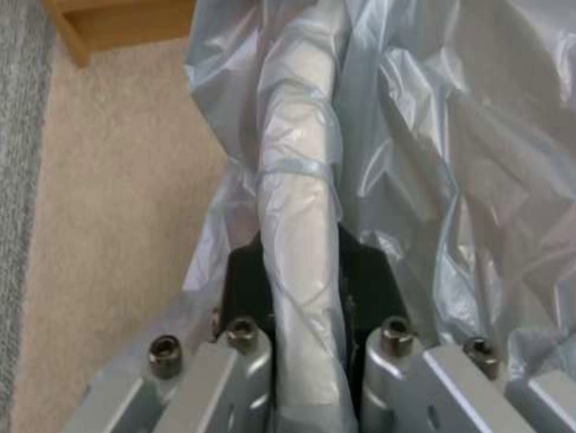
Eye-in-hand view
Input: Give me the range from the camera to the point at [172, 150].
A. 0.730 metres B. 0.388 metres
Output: B
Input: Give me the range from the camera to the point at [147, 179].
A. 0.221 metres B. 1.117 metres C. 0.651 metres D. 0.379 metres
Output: D
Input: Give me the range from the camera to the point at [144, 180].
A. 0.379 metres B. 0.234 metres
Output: A
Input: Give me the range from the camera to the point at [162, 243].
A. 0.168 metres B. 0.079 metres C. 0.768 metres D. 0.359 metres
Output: D
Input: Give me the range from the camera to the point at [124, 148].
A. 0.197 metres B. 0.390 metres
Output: B
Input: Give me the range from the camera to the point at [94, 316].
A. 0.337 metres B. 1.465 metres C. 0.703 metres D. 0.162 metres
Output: A
